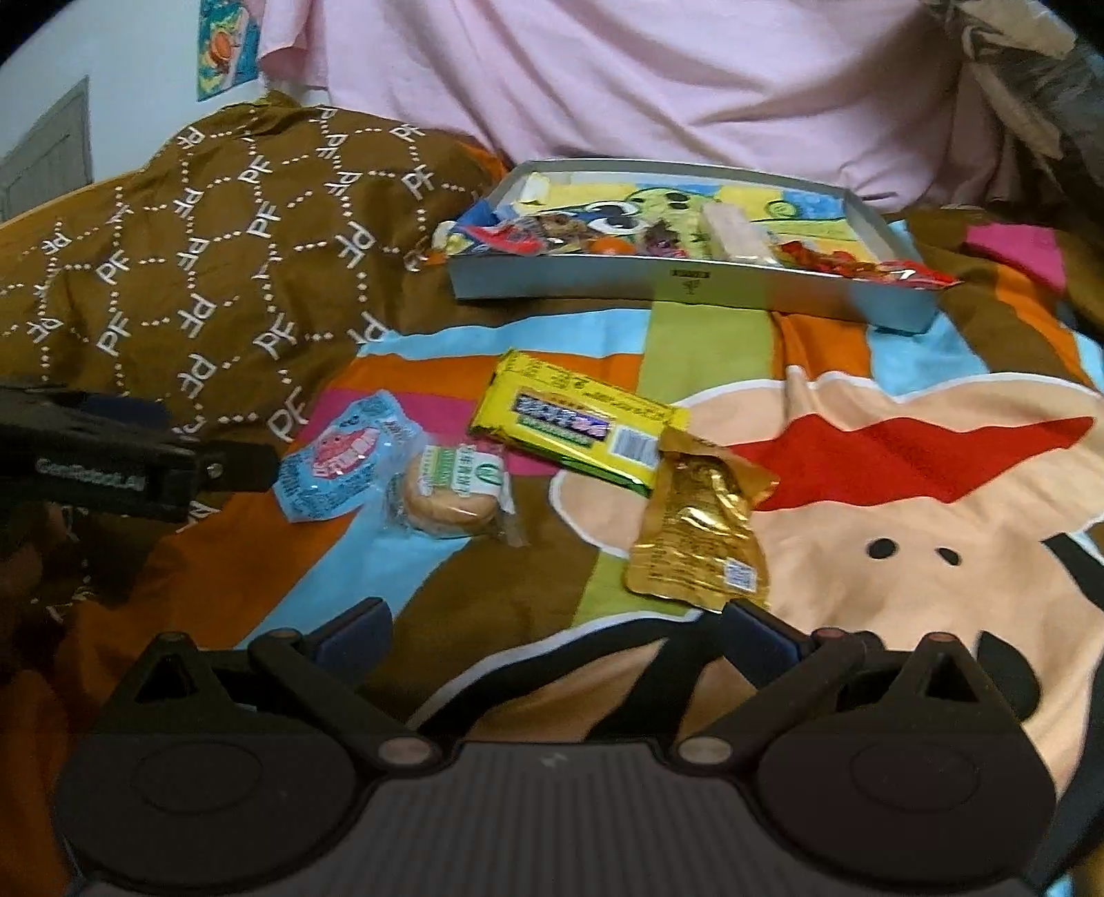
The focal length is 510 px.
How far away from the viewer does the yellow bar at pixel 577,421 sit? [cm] 26.7 centimetres
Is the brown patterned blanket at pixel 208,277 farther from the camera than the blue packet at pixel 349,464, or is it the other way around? The brown patterned blanket
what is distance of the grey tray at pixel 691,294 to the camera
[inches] 12.2 inches
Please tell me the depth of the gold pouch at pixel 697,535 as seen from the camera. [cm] 21.4 centimetres
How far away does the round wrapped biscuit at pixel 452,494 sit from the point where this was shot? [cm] 23.2 centimetres
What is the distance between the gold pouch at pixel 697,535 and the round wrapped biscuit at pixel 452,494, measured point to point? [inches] 4.4 inches
